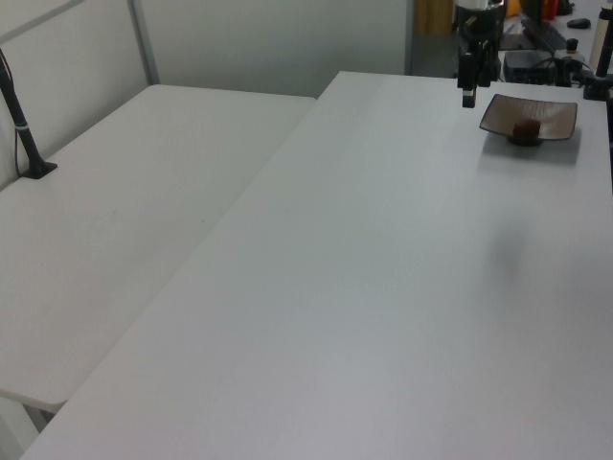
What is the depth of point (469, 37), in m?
0.994
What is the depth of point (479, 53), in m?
1.000
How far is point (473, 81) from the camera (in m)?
1.006
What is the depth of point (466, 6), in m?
0.961
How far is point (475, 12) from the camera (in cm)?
98.6
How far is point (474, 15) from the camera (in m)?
0.984
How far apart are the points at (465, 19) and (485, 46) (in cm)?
6.6
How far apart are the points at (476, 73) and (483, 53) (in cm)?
3.6
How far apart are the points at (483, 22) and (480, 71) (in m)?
0.083
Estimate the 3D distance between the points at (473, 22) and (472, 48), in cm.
4.4
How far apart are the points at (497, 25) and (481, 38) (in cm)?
3.3
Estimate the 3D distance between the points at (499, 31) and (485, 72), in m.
0.119
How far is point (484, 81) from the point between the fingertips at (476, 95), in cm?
4.4
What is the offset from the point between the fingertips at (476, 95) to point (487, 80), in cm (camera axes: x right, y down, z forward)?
2.5, -3.3, 1.8
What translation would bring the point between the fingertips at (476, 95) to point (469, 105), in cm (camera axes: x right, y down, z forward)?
-2.2, 2.7, -3.5
